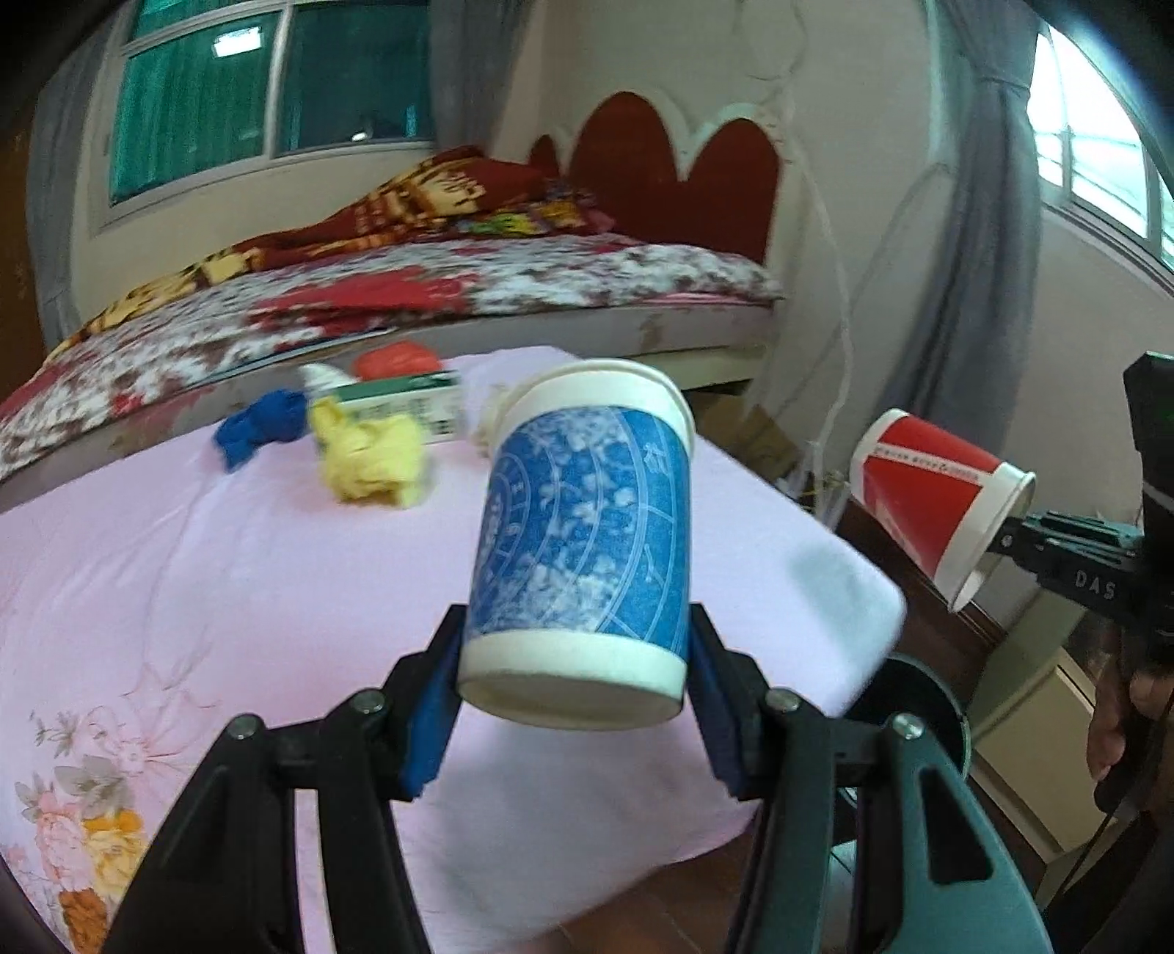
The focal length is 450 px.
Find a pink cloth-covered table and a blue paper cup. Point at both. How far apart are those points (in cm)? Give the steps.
Pink cloth-covered table: pixel (219, 587), depth: about 23.1 cm
Blue paper cup: pixel (582, 543), depth: about 9.0 cm
Difference in the image plane: about 24.6 cm
Depth difference = 23.1 - 9.0 = 14.1 cm
Straight-line distance = sqrt(difference in the image plane^2 + depth difference^2) = sqrt(24.6^2 + 14.1^2) = 28.4 cm
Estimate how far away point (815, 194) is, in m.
0.792
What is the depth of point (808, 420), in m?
1.054
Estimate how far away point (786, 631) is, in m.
0.239
